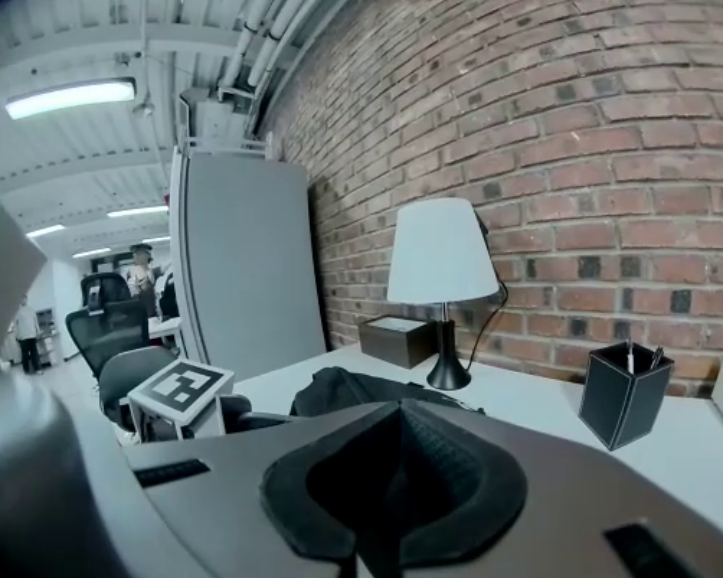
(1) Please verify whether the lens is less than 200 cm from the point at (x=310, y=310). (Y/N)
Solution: Y
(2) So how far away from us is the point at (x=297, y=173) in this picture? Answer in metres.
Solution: 0.919 m
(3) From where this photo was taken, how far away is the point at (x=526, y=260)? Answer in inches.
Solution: 14.1 in
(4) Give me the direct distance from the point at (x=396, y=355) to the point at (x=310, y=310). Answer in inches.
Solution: 21.9 in
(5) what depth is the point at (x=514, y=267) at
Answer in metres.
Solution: 0.381 m
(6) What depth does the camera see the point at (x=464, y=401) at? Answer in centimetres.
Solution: 34.3 cm
